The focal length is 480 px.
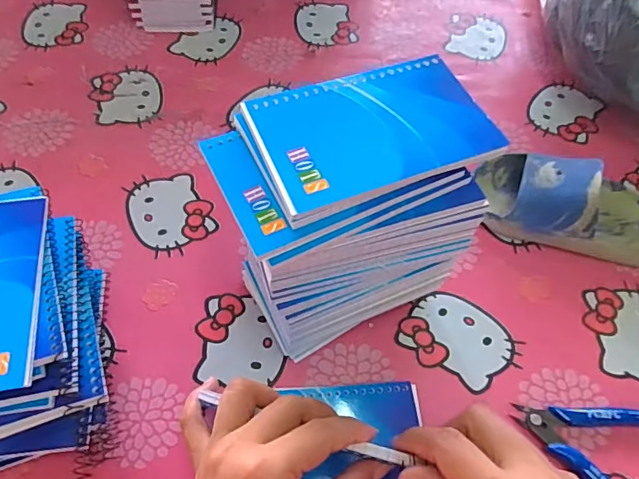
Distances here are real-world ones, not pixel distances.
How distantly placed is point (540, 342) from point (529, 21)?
16.57 inches

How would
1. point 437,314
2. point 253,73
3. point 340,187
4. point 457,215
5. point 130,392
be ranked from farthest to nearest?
point 253,73 > point 437,314 > point 130,392 > point 457,215 > point 340,187

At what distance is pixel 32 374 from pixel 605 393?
16.00 inches

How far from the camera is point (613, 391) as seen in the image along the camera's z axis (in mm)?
390

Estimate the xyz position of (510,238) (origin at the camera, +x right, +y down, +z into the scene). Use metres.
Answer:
(0.171, -0.001, 0.450)

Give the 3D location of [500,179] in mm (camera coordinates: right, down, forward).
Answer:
(171, -58, 475)

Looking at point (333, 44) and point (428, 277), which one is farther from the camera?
point (333, 44)

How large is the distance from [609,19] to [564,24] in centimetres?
6.0

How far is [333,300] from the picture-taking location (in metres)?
0.320

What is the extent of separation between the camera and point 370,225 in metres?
0.270

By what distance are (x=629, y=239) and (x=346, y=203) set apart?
0.326 m

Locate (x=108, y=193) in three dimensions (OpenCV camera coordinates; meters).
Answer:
(-0.199, -0.043, 0.442)

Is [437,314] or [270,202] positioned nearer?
[270,202]

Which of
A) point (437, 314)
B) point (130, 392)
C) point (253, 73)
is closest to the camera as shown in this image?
point (130, 392)

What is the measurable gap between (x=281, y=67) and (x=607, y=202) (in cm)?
35.5

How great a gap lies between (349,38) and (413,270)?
35.7 cm

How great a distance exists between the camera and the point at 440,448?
24.2 cm

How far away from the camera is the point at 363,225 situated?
268mm

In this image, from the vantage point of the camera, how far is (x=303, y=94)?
0.936 ft

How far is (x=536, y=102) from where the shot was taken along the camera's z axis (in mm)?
545

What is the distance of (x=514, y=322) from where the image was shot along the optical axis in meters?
0.414

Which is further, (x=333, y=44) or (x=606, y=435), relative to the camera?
(x=333, y=44)

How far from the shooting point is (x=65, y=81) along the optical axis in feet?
1.662
